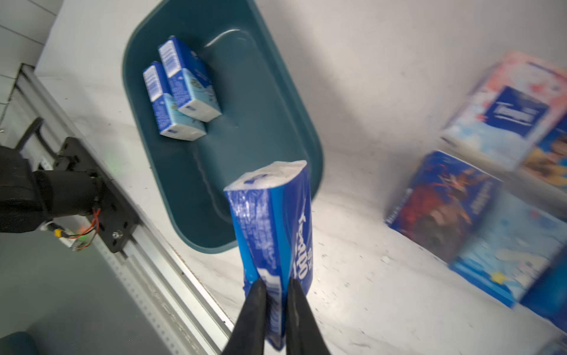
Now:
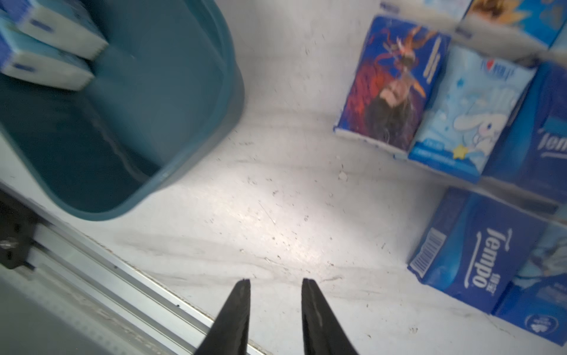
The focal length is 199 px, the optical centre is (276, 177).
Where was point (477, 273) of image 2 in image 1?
out of view
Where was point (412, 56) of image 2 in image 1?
[463, 190]
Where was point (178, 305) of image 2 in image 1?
[224, 322]
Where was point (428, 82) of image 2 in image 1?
[475, 213]
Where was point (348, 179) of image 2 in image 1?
[390, 264]
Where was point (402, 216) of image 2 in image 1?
[435, 311]
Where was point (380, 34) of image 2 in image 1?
[437, 166]
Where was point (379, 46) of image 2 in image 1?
[435, 175]
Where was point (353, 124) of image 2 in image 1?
[403, 228]
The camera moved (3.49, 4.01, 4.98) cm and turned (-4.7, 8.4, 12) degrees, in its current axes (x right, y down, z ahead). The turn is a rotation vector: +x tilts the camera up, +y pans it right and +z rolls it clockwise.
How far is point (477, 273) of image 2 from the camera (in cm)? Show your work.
Match in image 1: out of view, so can't triangulate
Estimated depth ≈ 14.0 cm
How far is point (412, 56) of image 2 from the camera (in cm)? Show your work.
Match in image 1: (463, 190)
Lens distortion: small, but non-square pixels can throw off triangulation
Estimated depth ≈ 12.9 cm
